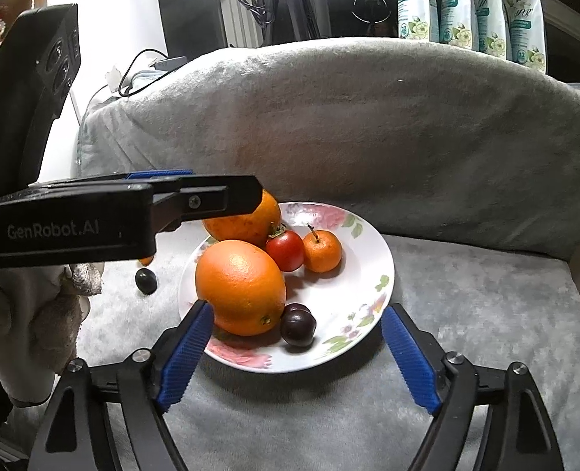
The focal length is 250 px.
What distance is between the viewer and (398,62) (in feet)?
0.501

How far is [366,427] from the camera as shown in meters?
0.120

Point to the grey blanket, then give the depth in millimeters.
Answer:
(458,307), 172 millimeters

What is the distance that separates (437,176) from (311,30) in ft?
0.798

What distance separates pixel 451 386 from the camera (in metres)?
0.054

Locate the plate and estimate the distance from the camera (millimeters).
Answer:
[370,261], 202 millimeters

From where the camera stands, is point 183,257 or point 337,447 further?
point 183,257

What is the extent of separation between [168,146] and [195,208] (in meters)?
0.249

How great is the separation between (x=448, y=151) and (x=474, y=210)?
0.218ft

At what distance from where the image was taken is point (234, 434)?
0.128 m

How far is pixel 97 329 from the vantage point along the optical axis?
0.676 ft

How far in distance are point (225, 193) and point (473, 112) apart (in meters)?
0.201

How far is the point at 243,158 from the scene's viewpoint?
0.254 m

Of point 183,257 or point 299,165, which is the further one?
point 183,257

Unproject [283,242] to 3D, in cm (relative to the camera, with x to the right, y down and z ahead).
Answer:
(-0.5, 0.5, 19.9)

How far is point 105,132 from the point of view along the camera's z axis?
347 mm

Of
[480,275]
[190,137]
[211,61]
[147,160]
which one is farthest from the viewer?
[147,160]

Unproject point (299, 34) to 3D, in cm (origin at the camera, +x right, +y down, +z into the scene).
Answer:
(1.0, -25.1, 24.3)

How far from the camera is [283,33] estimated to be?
87.3 centimetres
